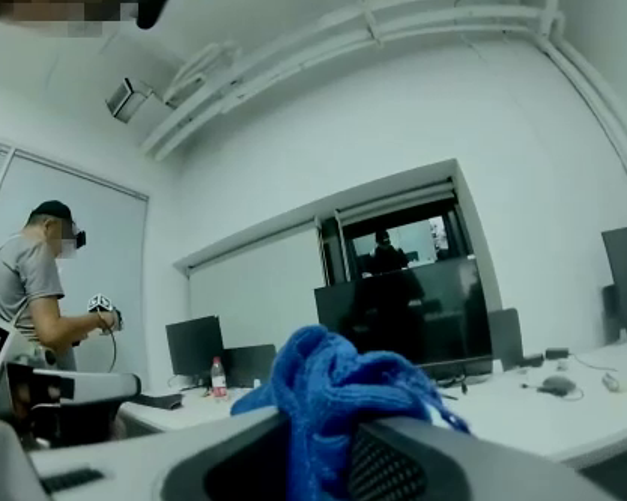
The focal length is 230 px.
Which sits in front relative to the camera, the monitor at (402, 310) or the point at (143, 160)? The monitor at (402, 310).
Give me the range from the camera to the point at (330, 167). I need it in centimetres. The camera is 133.4 cm from the point at (330, 167).
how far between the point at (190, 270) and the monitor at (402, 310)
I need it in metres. About 1.837 m, straight-line.
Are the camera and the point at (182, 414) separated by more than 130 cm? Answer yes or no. no
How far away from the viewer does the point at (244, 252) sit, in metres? Estimated at 1.654 m.
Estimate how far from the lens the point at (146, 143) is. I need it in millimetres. The point at (146, 143) sits about 1749 mm away.
